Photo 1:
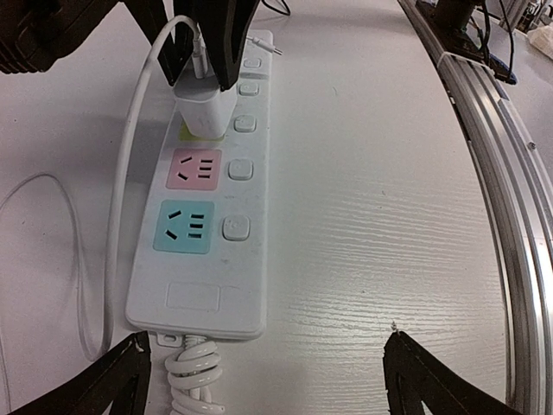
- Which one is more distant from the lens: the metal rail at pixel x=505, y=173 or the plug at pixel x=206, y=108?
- The metal rail.
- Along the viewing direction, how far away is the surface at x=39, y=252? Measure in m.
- 0.182m.
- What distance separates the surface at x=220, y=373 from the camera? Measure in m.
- 0.143m.
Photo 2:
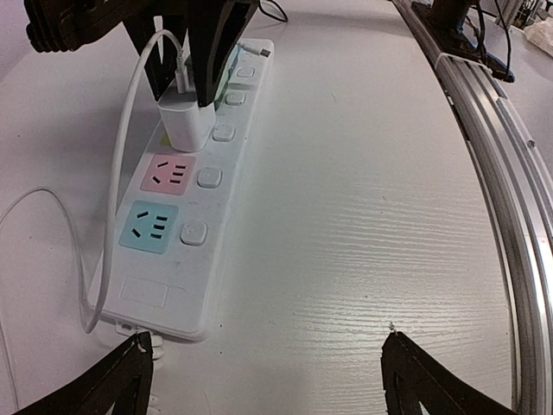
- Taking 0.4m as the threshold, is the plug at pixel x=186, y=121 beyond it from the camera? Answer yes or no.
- No.
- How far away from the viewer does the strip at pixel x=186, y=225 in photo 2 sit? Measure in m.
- 0.180m.
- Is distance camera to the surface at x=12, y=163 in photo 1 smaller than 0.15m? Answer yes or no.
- No.
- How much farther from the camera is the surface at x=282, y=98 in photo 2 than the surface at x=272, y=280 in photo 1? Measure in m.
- 0.100m.
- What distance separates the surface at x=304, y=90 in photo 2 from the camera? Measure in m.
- 0.293m.
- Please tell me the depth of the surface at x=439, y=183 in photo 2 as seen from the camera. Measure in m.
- 0.235m.
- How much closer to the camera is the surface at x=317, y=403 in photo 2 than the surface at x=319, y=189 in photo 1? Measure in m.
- 0.073m.
